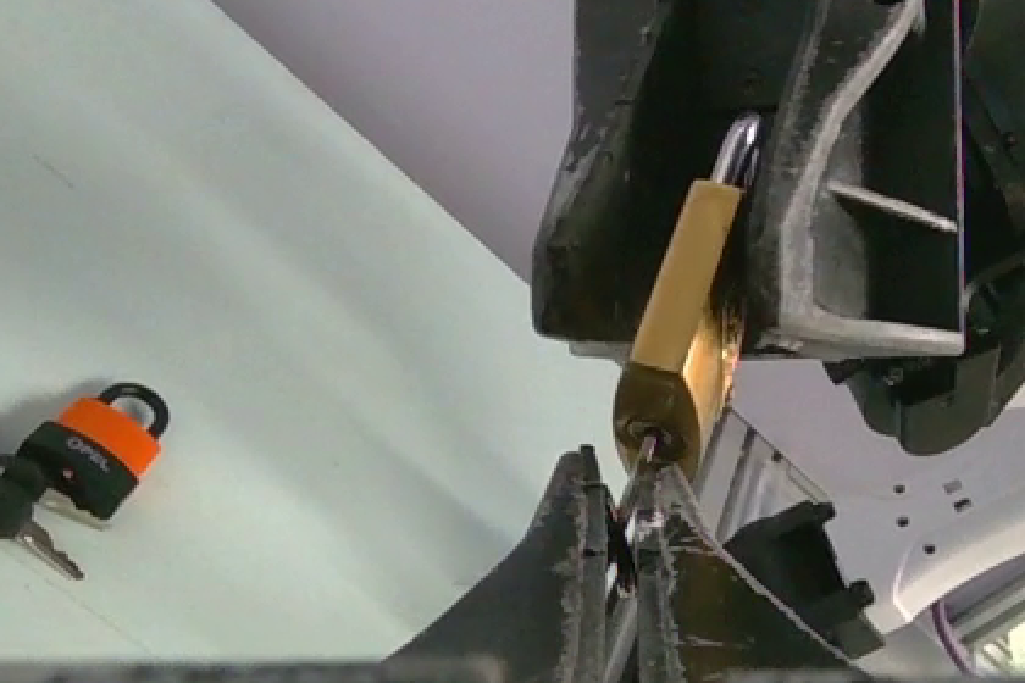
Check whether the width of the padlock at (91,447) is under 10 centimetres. Yes
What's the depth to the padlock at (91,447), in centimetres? 43.8 centimetres
